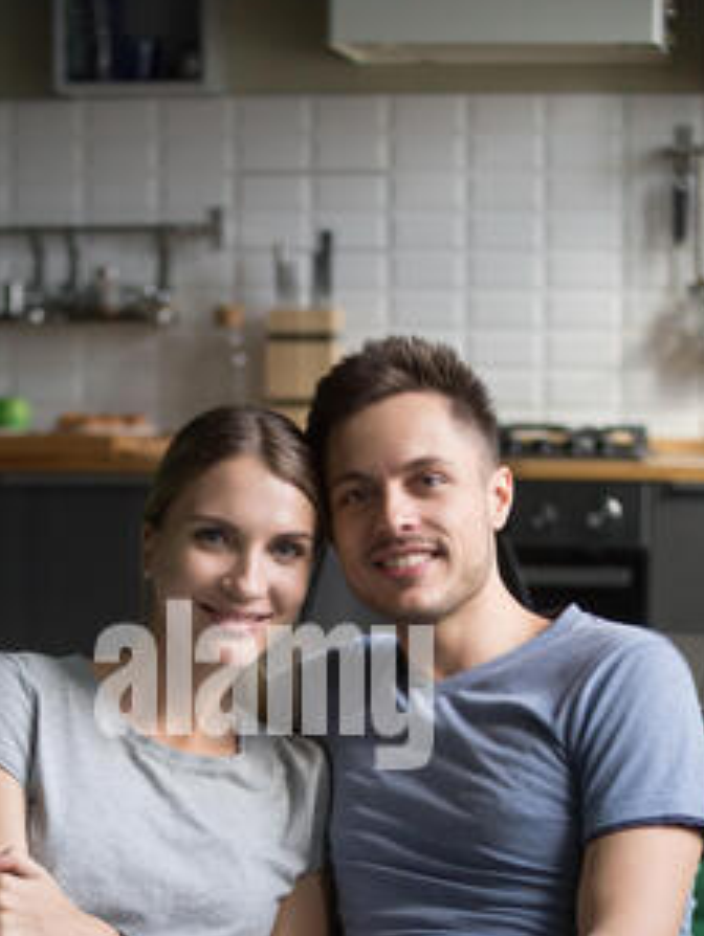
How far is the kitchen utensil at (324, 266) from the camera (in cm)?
564.8
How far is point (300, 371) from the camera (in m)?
5.590
